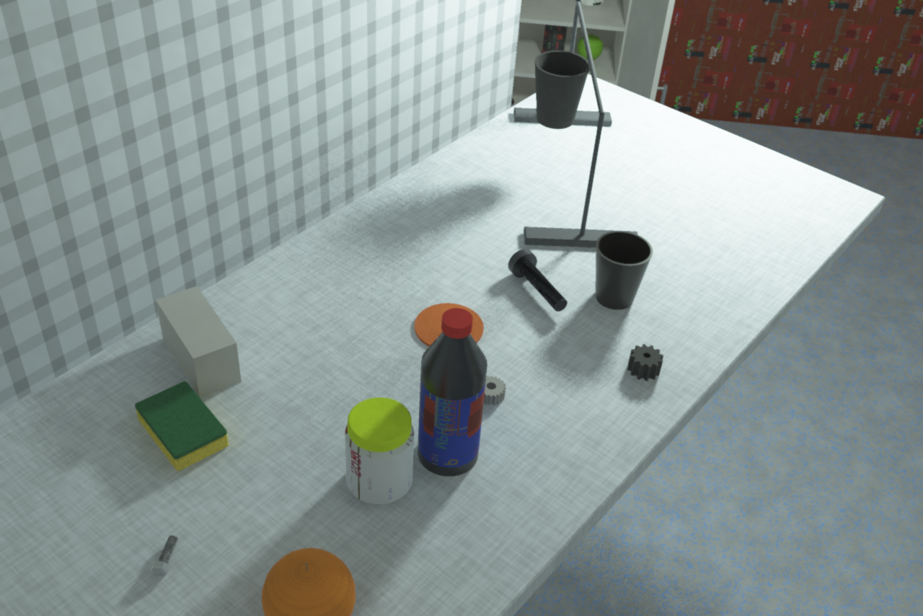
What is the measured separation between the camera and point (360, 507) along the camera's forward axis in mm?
1040

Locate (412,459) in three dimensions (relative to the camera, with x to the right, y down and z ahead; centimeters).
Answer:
(-5.1, 15.5, 103.2)

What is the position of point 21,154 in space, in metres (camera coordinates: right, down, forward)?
(-0.502, -0.175, 1.150)

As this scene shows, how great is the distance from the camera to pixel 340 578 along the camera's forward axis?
35.25 inches

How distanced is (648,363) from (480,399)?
0.874 ft

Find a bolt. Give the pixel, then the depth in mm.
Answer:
[164,557], 968 mm

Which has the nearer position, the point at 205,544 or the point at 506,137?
the point at 205,544

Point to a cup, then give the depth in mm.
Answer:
(616, 276), 1256 mm

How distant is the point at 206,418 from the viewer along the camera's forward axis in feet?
3.564

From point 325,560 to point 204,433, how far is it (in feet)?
0.800

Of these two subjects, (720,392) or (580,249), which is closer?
(580,249)

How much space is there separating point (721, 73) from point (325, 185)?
7.196 feet

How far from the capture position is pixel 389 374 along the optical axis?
118.8 centimetres

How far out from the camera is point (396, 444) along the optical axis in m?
0.989

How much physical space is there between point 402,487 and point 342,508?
65mm

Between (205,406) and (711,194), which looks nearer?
(205,406)

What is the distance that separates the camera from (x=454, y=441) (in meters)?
1.040

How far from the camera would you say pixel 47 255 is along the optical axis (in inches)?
48.96

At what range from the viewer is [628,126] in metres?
1.653
